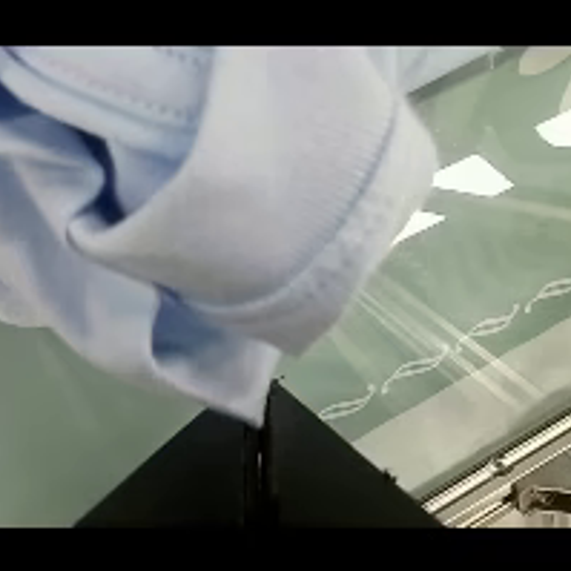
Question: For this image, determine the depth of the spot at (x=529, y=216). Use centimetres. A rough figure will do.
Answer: About 27 centimetres.

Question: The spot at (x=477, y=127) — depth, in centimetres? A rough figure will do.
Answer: About 24 centimetres.

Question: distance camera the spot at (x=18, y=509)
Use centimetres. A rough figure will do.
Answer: About 23 centimetres.

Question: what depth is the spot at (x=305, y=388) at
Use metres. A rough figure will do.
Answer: About 0.26 metres.

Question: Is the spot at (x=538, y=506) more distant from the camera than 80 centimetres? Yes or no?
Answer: No.

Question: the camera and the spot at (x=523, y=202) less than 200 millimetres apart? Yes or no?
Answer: No.

